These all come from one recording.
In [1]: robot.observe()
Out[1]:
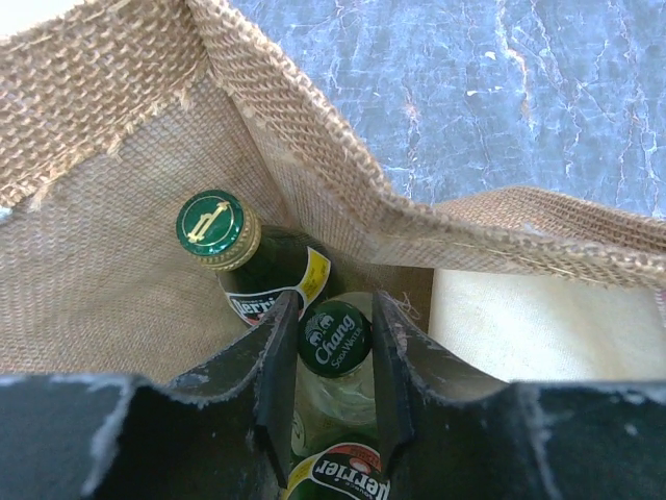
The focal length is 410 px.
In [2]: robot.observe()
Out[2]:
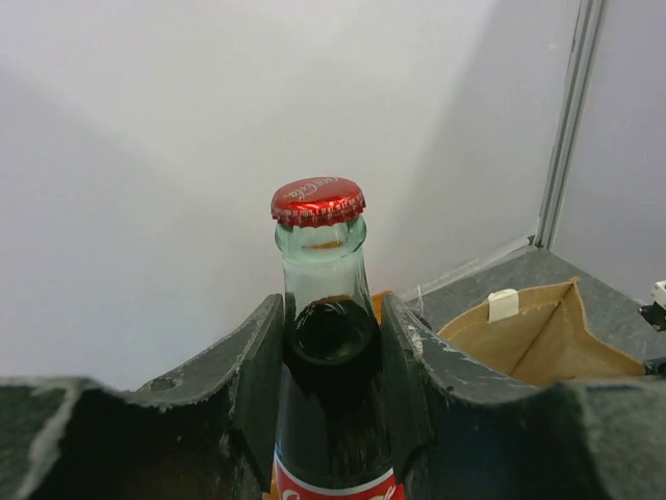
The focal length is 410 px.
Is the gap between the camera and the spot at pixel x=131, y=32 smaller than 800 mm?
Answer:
yes
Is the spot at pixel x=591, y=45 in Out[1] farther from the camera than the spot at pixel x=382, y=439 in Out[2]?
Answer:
yes
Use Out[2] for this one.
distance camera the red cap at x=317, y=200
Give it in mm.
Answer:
110
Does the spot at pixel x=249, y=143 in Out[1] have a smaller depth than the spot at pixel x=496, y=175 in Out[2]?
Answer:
yes
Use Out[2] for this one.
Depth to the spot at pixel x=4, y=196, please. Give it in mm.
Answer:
488
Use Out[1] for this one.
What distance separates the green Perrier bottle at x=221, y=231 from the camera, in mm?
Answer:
131
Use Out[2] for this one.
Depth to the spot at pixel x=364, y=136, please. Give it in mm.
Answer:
655
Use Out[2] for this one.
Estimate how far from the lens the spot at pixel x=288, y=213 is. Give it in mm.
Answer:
110
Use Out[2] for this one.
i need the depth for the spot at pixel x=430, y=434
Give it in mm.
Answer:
67
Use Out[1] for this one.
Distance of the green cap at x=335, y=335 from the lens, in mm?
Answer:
128
